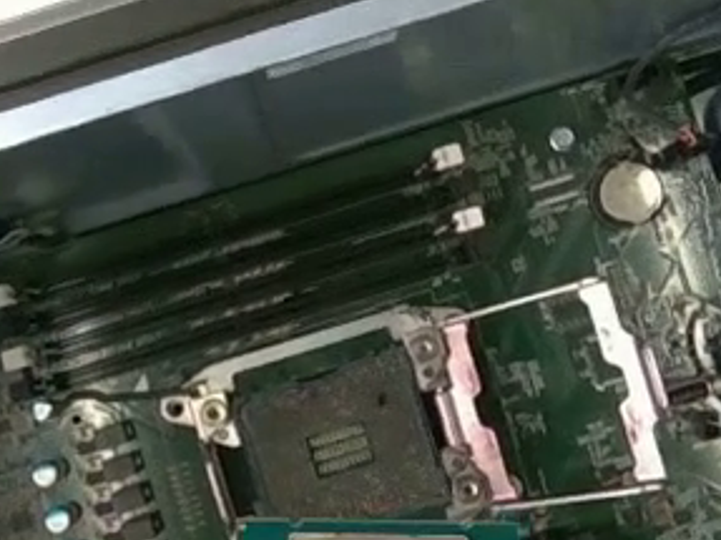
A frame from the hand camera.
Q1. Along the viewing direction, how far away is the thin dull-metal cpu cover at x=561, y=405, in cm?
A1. 32.3

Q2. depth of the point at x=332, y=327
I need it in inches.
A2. 12.7

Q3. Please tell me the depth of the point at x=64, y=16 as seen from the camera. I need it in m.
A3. 0.352

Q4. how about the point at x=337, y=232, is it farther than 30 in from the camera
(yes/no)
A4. No.

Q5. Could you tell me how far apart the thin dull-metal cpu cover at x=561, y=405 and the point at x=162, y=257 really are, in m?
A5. 0.137

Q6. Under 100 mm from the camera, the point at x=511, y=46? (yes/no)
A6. No.

